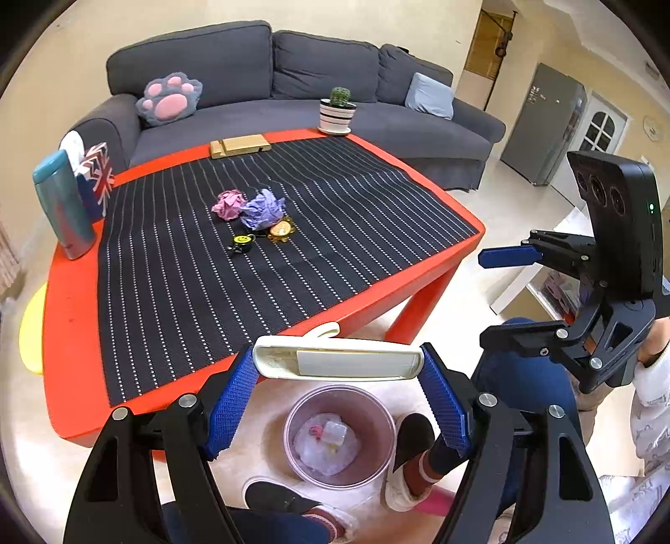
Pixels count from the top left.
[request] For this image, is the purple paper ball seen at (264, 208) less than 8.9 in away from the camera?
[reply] No.
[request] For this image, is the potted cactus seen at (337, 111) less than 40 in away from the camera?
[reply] Yes.
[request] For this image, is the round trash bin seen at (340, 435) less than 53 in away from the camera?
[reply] Yes.
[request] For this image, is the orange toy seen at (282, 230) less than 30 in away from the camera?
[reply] Yes.
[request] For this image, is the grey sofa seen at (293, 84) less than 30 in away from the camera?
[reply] No.
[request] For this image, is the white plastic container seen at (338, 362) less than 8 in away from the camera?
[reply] Yes.
